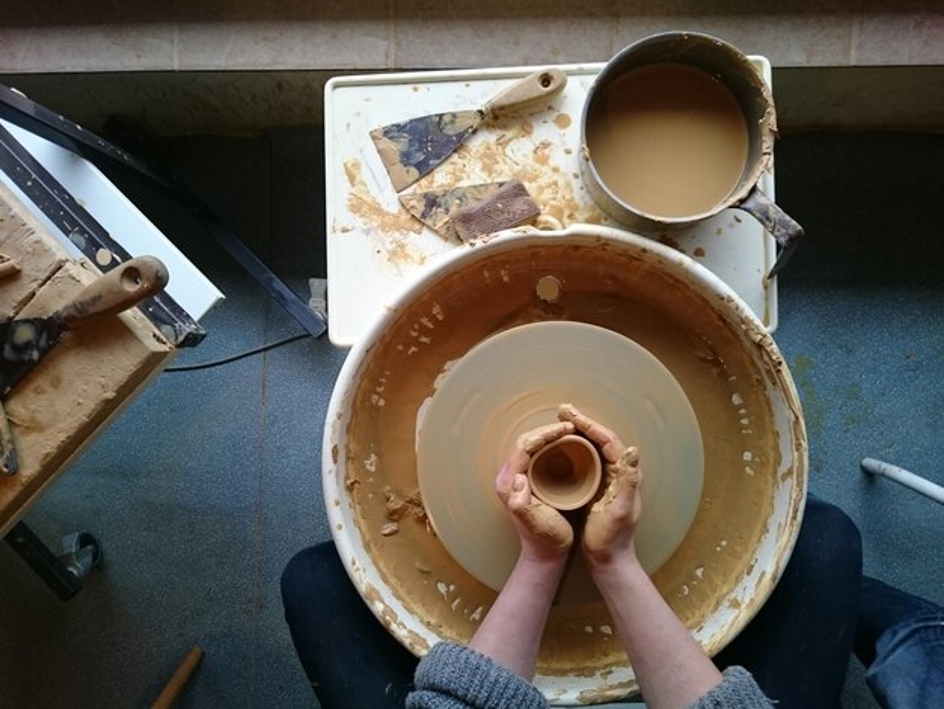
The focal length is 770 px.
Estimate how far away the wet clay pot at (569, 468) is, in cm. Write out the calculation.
Edges: (567, 435), (567, 512)
Actual size parallel to the image plane ~ 10.4 cm
Size in the image = 512 - 435 = 77 px
Distance = focal length * actual size / size in the image = 770 * 10.4 / 77 = 104.0 cm
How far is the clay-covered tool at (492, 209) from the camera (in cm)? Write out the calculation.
Edges: (458, 238), (530, 196)
Actual size parallel to the image plane ~ 11.1 cm
Size in the image = sqrt((530 - 458)**2 + (238 - 196)**2) = 83 px
Distance = focal length * actual size / size in the image = 770 * 11.1 / 83 = 103.0 cm
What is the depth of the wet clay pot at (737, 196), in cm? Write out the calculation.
Edges: (624, 49), (772, 278)
Actual size parallel to the image plane ~ 34.4 cm
Size in the image = sqrt((772 - 624)**2 + (278 - 49)**2) = 273 px
Distance = focal length * actual size / size in the image = 770 * 34.4 / 273 = 97.0 cm
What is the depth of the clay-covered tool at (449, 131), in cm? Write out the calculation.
Edges: (381, 163), (566, 81)
Actual size parallel to the image plane ~ 27.6 cm
Size in the image = sqrt((566 - 381)**2 + (163 - 81)**2) = 202 px
Distance = focal length * actual size / size in the image = 770 * 27.6 / 202 = 105.2 cm
